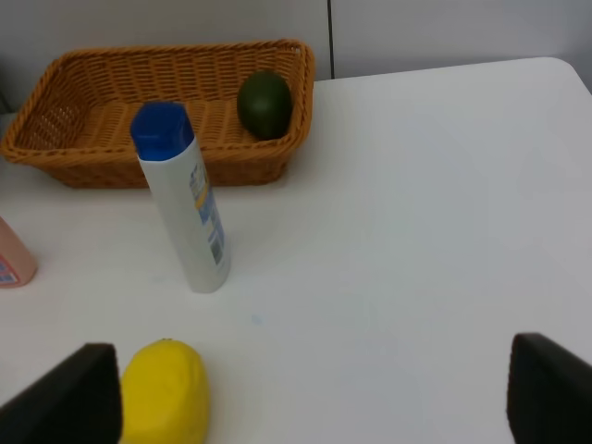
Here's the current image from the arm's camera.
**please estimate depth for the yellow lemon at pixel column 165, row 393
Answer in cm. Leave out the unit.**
35.6

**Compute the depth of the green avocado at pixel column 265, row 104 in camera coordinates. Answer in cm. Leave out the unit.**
55.8

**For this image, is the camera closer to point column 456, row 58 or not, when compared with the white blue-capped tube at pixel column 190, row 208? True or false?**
False.

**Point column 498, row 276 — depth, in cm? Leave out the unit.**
45.4

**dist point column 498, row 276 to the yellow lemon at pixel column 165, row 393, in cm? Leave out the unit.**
27.4

